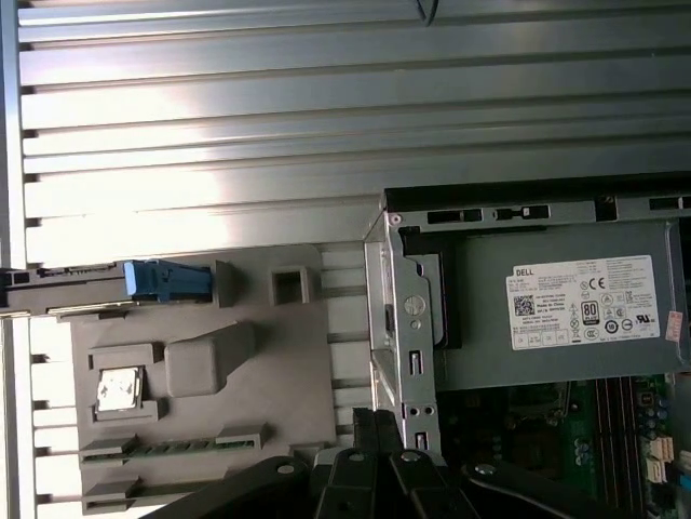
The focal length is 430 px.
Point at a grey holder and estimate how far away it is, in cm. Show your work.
Position in the image: (195, 358)
Opposite edges: (204, 335), (221, 390)
Size in pixels = √((221 - 204)² + (390 - 335)²) = 58 px
Real size ≈ 3.1 cm
Depth = focal length · real size / size in pixels = 430 · 3.1 / 58 = 23.0 cm
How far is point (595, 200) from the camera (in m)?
0.21
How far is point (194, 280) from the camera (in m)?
0.30
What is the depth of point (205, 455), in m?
0.36
